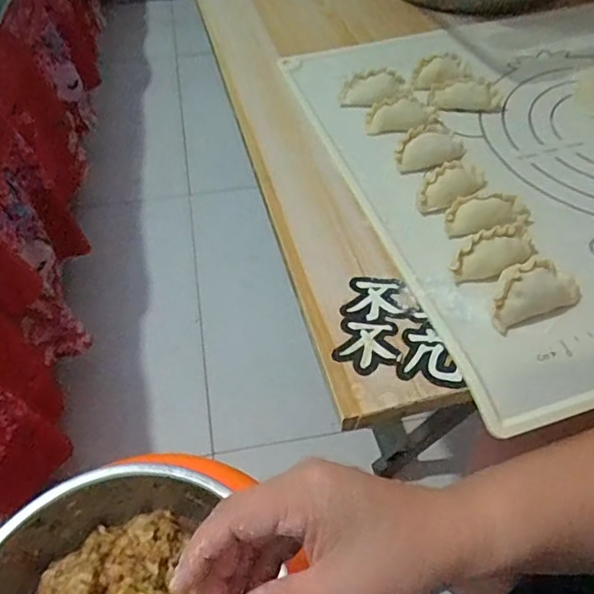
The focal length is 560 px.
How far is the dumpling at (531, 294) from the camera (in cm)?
33.2
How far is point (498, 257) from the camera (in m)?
0.344
